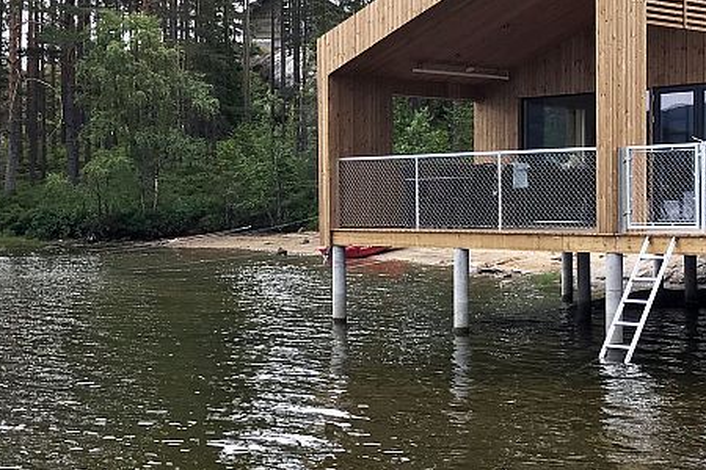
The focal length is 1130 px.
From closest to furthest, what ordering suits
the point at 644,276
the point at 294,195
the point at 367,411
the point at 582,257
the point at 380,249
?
the point at 367,411 → the point at 582,257 → the point at 644,276 → the point at 380,249 → the point at 294,195

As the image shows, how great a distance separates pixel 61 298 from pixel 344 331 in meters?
8.70

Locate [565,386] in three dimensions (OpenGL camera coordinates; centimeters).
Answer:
(247, -175, -1310)

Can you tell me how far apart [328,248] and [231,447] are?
8.46 metres

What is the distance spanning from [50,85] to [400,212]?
3579 centimetres

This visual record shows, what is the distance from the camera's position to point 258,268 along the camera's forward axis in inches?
1265

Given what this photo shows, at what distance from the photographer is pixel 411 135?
43.8 m

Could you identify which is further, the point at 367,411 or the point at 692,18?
the point at 692,18

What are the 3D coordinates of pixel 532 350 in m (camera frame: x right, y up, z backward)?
(2.54, -1.62, -15.94)

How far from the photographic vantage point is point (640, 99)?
13.9 meters

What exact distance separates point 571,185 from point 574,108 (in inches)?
198

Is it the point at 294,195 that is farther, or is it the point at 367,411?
the point at 294,195

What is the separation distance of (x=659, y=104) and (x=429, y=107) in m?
30.9

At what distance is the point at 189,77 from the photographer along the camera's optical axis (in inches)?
1807

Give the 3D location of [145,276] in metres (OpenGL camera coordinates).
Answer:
(-5.40, -1.06, -29.93)

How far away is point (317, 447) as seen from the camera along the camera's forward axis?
10487 mm

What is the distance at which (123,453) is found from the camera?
34.5 feet

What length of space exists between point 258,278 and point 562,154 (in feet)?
49.7

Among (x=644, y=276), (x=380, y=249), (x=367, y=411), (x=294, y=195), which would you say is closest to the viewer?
(x=367, y=411)

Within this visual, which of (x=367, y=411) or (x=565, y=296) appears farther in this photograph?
(x=565, y=296)

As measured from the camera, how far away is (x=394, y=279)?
27.7 meters

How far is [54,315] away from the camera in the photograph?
21.4 metres

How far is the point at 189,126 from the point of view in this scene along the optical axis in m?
52.6
